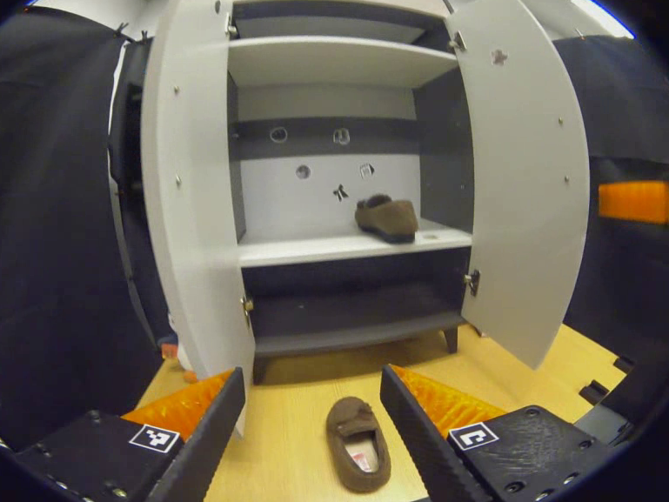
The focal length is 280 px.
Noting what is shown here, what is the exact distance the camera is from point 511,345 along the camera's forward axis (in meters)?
0.405

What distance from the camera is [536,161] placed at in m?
0.320

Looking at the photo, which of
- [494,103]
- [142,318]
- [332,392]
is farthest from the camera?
[142,318]

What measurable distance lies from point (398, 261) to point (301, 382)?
45.1cm

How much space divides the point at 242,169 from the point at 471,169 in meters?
0.572

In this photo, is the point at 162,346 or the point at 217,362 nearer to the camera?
the point at 217,362

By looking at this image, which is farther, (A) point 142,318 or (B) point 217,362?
(A) point 142,318

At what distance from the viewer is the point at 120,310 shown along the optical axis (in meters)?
0.829

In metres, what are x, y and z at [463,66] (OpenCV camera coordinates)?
(0.276, -0.436, 0.413)

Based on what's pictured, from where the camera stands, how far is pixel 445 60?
17.09 inches

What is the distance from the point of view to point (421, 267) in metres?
0.789

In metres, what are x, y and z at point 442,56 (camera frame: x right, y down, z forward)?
(0.237, -0.466, 0.421)

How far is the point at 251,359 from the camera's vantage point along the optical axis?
1.503ft

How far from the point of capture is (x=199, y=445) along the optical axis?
6.8cm

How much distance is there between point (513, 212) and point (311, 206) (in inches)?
20.41

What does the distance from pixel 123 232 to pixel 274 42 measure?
100.7 centimetres

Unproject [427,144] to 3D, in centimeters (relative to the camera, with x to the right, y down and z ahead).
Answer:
(26.5, -33.7, 70.0)

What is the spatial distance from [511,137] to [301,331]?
57.9 centimetres

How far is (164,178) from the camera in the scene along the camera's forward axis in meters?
0.188

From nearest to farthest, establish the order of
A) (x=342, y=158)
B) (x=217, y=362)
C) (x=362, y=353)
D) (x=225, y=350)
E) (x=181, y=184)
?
(x=181, y=184)
(x=217, y=362)
(x=225, y=350)
(x=362, y=353)
(x=342, y=158)

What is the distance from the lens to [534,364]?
340 mm

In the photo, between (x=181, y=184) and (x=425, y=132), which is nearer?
(x=181, y=184)

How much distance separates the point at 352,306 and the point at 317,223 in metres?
0.283
